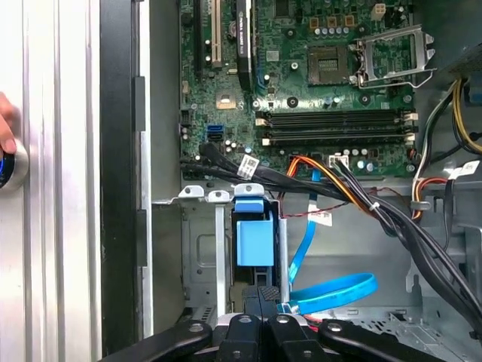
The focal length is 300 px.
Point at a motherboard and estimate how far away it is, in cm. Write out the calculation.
Pixel: (275, 90)
Endpoints: (181, 88), (412, 88)
Size in the image = 412 − 181 = 231 px
True size ≈ 24.1 cm
Distance from the camera = focal length × true size / size in the image = 300 × 24.1 / 231 = 31.3 cm
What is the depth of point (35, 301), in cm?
34.8
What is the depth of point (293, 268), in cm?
25.2
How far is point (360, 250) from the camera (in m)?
0.32
